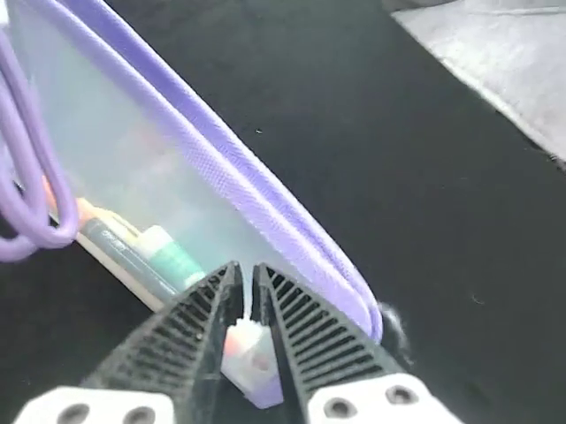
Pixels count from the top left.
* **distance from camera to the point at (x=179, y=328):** 10.1 centimeters
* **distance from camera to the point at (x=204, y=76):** 30.5 centimeters
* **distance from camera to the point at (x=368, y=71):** 35.3 centimeters
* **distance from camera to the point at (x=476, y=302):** 29.0 centimeters
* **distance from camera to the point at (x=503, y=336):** 28.5 centimeters
